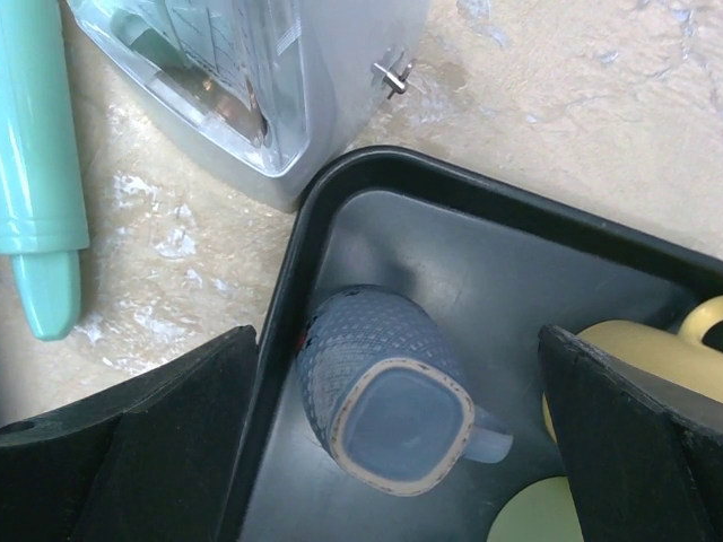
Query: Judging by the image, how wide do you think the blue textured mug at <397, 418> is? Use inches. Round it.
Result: The span of the blue textured mug at <397, 418> from edge to edge is 2 inches.
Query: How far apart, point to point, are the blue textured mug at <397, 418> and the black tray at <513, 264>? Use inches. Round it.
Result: As the crow flies, the blue textured mug at <397, 418> to the black tray at <513, 264> is 5 inches.
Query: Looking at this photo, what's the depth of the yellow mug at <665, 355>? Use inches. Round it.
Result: The yellow mug at <665, 355> sits 8 inches from the camera.
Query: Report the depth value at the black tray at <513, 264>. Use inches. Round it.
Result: Measured from the camera, the black tray at <513, 264> is 10 inches away.
